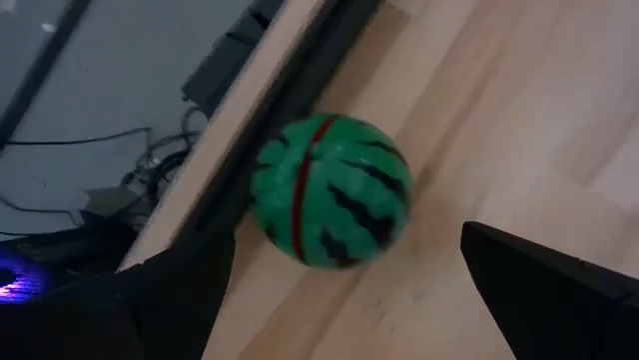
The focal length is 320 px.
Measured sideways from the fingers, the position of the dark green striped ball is 0.7 centimetres to the left.
